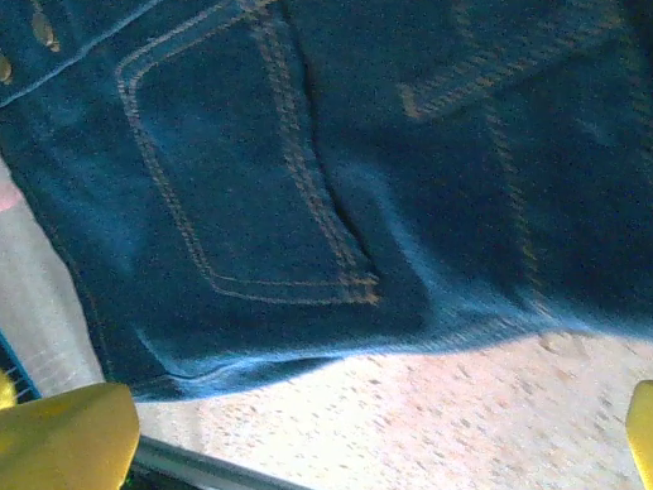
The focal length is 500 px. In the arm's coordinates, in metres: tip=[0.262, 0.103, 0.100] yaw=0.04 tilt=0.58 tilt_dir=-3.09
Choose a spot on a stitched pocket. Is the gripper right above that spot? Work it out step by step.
Stitched pocket: pixel (251, 155)
Going straight down, the gripper lands at: (504, 256)
Error right in the image ≈ -0.116 m
Error up in the image ≈ 0.005 m
Image right, in the arm's axes = (cos(yaw), sin(yaw)) = (cos(0.04), sin(0.04)) = (0.999, 0.040)
Image up, in the arm's axes = (-sin(yaw), cos(yaw)) = (-0.040, 0.999)
Move = error right × image right + error up × image up = -0.116 × (0.999, 0.040) + 0.005 × (-0.040, 0.999) = (-0.116, 0.000) m
Target = tip + move = (0.262, 0.103) + (-0.116, 0.000) = (0.146, 0.103) m
Length of the move = √((-0.116)² + 0.000²) = 0.116 m
Lined up (within 0.02 m)? 0.116 ≥ 0.02, so no
